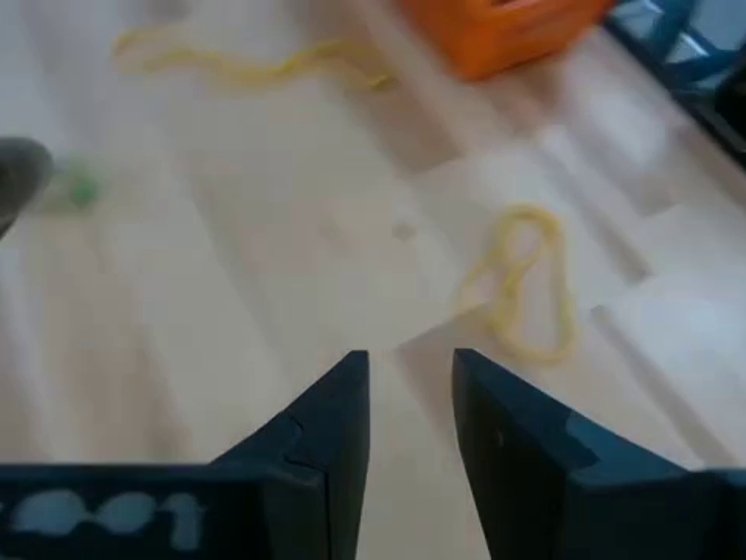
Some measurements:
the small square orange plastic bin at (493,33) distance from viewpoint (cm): 25
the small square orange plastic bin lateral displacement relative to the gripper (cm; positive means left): -5
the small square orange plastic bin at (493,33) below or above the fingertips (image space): above
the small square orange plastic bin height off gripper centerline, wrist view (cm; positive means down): -9
